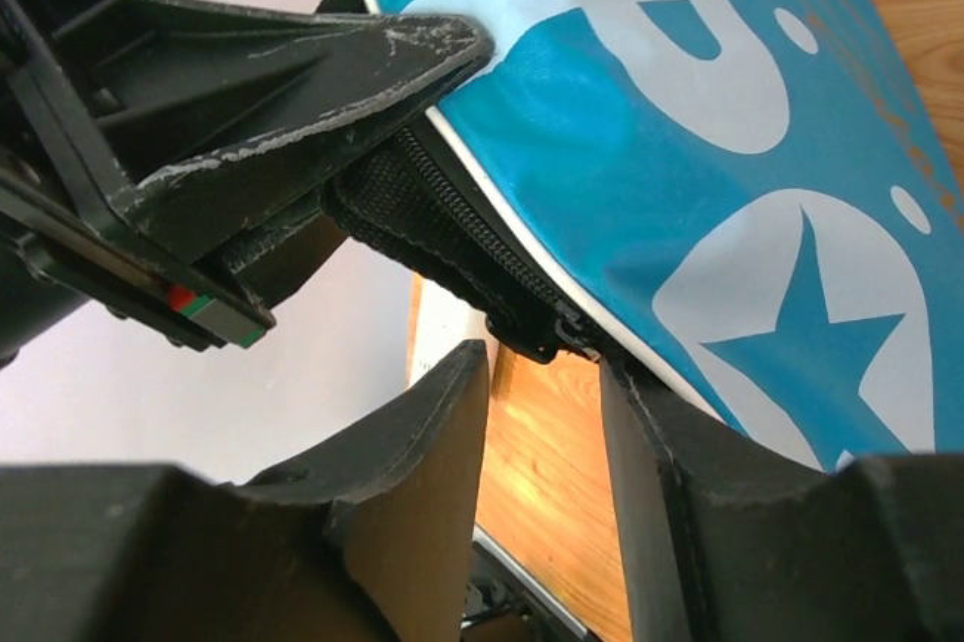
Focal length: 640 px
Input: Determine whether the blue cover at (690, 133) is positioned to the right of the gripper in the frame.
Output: Yes.
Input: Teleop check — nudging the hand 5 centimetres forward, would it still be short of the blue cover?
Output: No.
